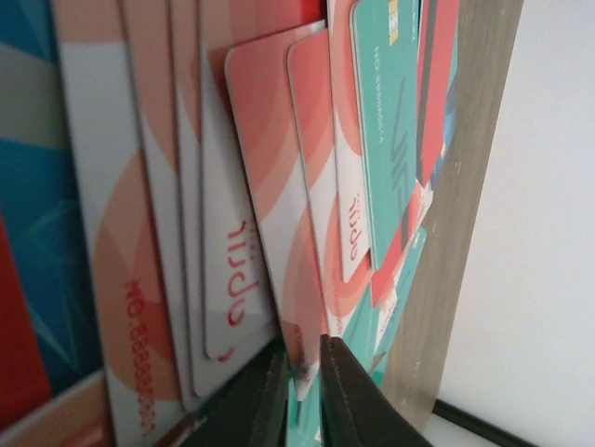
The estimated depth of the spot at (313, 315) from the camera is 0.095 meters.
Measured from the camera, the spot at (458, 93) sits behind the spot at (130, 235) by 0.191 meters.
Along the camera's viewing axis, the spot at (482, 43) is 0.263 meters out.
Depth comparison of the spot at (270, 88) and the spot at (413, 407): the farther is the spot at (413, 407).
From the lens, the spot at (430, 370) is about 0.577 meters away.
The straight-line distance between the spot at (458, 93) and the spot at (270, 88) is 0.216 meters.
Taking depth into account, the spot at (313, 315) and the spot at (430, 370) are 0.562 meters apart.
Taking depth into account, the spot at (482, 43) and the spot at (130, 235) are 0.298 meters apart.
